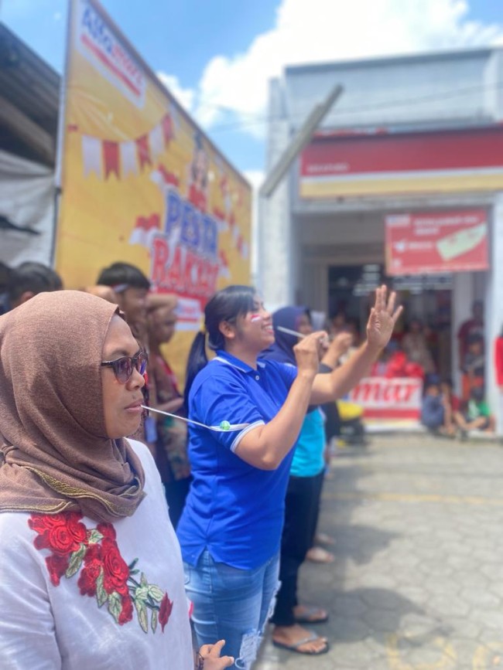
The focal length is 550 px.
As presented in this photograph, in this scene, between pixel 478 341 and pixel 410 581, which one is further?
pixel 478 341

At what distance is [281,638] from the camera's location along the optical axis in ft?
8.74

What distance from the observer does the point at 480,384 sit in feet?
26.2

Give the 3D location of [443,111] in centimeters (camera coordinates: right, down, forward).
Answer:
(292, -340, 838)

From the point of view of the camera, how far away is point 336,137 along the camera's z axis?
25.5 ft

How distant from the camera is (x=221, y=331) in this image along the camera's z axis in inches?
75.7

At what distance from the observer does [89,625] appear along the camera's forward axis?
90 centimetres

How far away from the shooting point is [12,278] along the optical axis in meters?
2.56

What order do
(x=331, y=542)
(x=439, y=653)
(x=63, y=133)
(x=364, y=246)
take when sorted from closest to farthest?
(x=439, y=653) → (x=63, y=133) → (x=331, y=542) → (x=364, y=246)

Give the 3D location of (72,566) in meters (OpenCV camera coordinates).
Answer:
(-0.29, 0.37, 0.89)

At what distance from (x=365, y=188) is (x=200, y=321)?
3623 millimetres

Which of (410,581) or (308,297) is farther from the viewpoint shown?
(308,297)

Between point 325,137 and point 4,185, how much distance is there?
5.66 meters

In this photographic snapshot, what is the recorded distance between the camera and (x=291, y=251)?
8227 mm

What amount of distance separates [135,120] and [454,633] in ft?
12.3

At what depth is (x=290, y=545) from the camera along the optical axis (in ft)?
8.70

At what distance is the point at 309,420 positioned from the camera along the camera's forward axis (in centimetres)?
282

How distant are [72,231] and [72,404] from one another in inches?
98.4

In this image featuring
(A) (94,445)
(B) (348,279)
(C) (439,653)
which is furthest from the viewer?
(B) (348,279)

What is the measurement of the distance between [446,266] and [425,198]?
101 centimetres

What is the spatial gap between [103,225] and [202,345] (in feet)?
6.19

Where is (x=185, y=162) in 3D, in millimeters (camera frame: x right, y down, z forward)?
(-597, -1557, 4977)

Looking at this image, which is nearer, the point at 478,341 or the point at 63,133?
the point at 63,133
